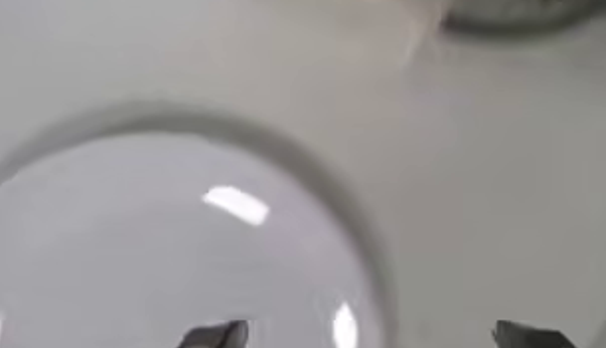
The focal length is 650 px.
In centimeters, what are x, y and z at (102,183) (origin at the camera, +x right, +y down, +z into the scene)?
(-13.3, 0.7, 44.2)

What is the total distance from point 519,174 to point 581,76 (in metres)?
0.097

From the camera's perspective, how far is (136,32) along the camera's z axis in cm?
46.0

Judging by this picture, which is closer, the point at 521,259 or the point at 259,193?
the point at 259,193

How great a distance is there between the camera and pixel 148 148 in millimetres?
440

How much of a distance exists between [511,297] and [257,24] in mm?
289

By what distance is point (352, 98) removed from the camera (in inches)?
19.16

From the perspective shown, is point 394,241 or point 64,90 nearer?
point 64,90

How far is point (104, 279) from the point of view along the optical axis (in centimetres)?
45.2

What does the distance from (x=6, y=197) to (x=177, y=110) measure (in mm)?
124

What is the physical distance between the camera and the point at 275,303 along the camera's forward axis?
47.2 centimetres

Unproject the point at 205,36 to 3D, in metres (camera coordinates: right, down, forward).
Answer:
(-0.069, -0.097, 0.468)

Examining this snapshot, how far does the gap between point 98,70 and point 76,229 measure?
0.109 m

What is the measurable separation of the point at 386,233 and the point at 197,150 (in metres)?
0.155

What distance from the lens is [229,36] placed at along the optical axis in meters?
0.470

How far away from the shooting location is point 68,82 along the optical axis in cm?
45.2

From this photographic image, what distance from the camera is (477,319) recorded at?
0.505 meters

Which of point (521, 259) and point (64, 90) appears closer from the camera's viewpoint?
point (64, 90)

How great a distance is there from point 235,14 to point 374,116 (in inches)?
4.94

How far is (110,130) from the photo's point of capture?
1.499 feet

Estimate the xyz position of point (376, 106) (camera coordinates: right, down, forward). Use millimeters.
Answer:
(56, -51, 490)
